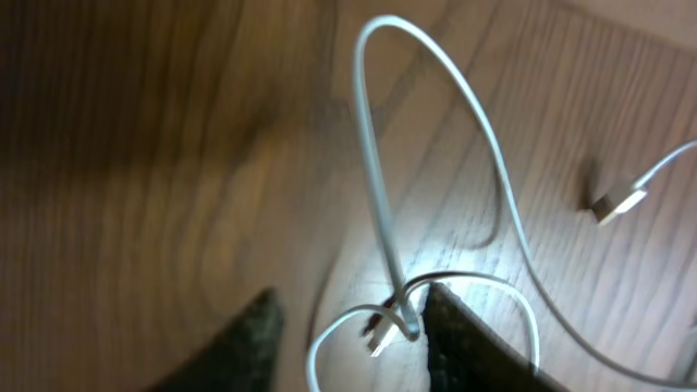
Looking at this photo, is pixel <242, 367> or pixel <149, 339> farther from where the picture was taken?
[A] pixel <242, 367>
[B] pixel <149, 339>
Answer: B
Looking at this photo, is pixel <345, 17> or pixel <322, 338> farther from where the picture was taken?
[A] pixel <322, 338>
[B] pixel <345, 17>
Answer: A
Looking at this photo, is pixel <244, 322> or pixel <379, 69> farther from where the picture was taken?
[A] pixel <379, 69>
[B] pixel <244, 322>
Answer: A
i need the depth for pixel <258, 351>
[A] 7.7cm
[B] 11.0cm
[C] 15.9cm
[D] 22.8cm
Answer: A
